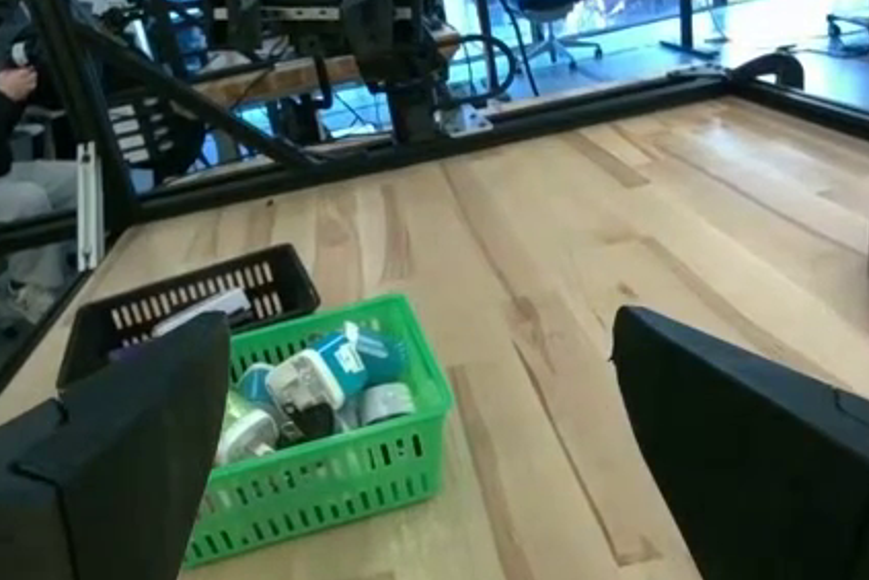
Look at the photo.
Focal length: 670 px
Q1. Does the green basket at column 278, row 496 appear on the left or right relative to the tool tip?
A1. Left.

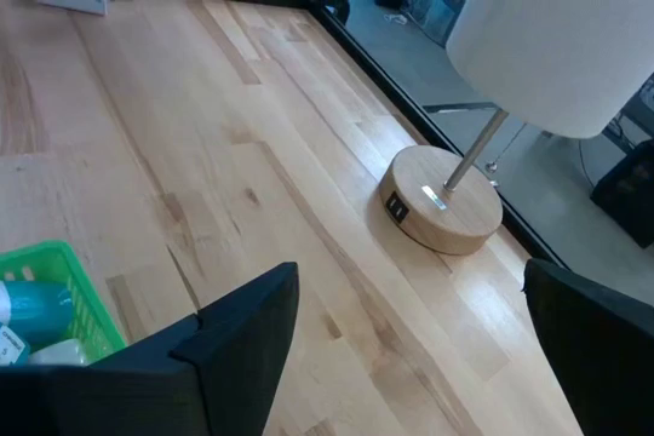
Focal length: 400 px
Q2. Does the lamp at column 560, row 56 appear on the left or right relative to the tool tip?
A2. Right.

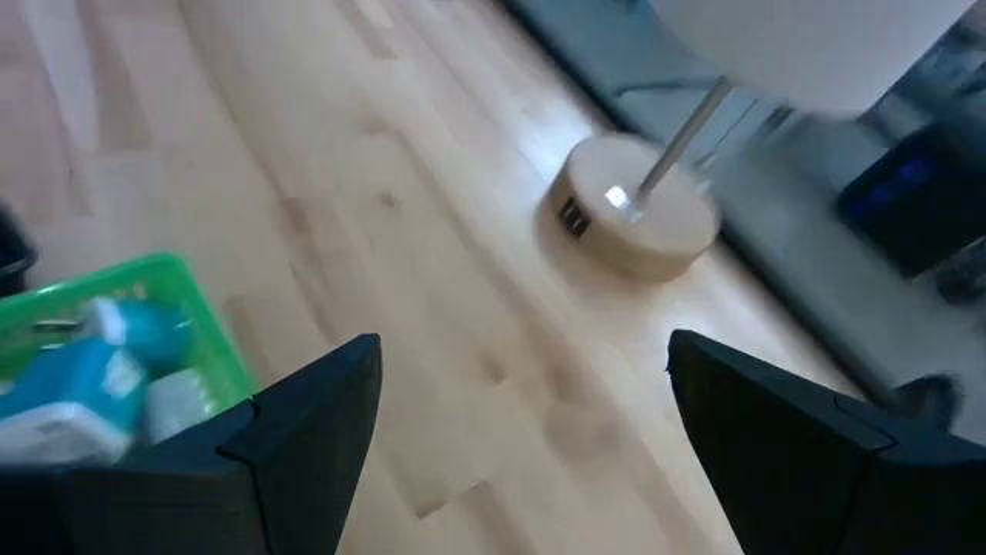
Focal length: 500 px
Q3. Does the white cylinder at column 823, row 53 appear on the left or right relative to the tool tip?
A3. Right.

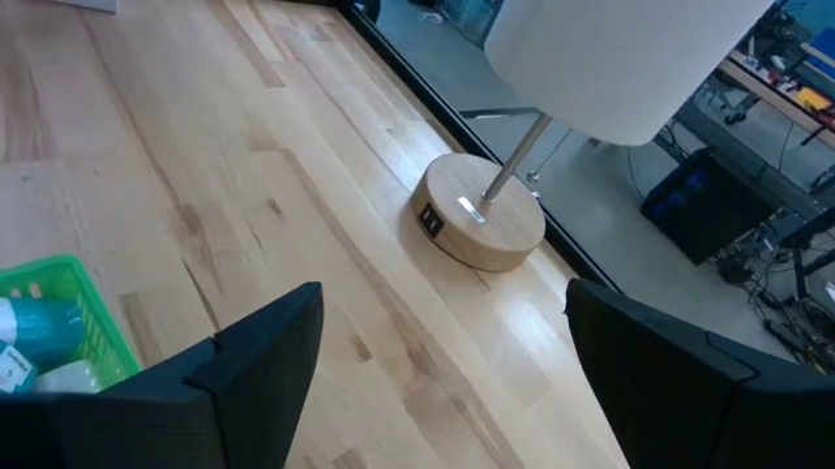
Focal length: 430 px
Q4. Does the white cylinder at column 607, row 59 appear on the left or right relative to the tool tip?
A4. Right.

